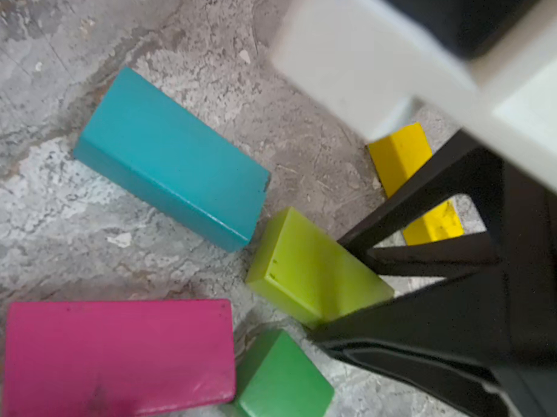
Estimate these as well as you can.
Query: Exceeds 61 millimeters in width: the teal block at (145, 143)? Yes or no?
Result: No.
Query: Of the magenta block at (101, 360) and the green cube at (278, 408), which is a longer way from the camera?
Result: green cube
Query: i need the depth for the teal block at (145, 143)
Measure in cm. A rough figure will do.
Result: 12
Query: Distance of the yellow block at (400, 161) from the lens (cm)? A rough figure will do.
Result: 19
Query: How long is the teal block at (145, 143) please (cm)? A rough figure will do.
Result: 6
